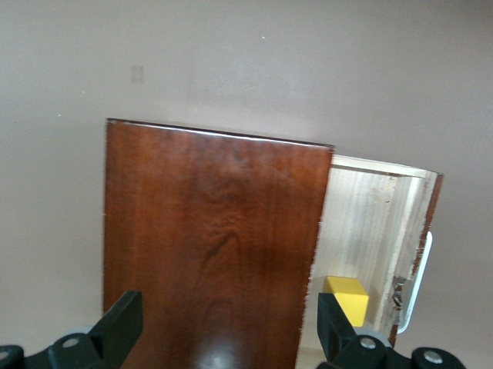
To grasp the yellow block at (347, 295), the jaws have to slide right.
The approach depth from the fingertips to the drawer at (362, 223) is about 26.6 centimeters.
The fingertips would come level with the yellow block at (347, 295) after a forward move of 22.8 centimeters.
